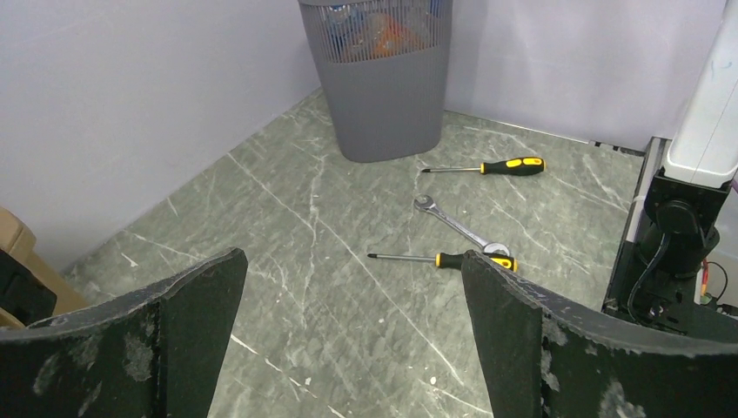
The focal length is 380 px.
Camera distance of the point at <337, 268>? Tell me briefly.
Approximately 539 millimetres.
Quick one: depth of the point at <647, 24>? Tell me briefly.
About 564 millimetres from the camera.
What is the depth value of the point at <212, 367>? Answer in a sentence.
The camera is 118 millimetres from the point at <212, 367>.
